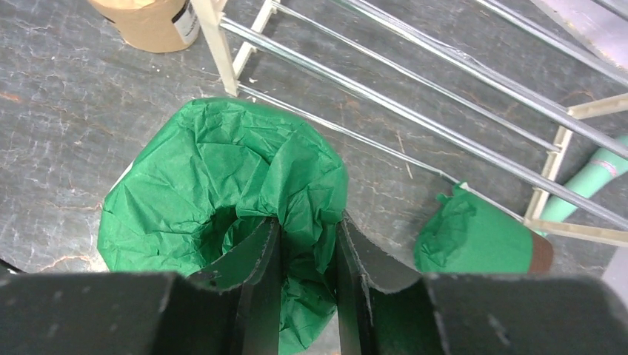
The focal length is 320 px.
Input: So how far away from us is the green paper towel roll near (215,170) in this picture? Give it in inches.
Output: around 4.8 inches
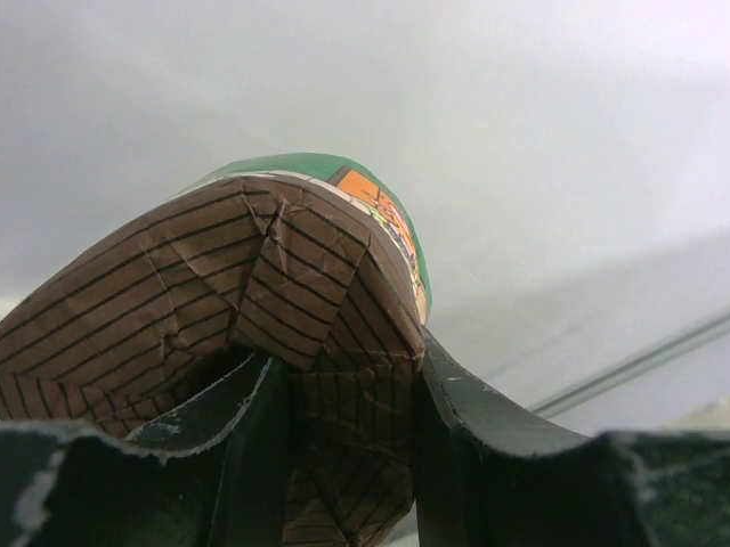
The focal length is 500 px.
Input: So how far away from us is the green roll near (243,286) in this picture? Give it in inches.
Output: around 4.3 inches
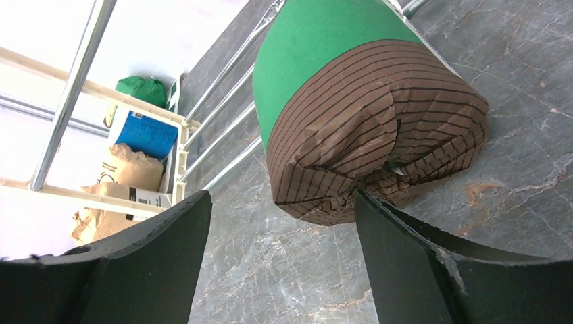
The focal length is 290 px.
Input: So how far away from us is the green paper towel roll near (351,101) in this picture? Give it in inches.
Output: around 4.7 inches
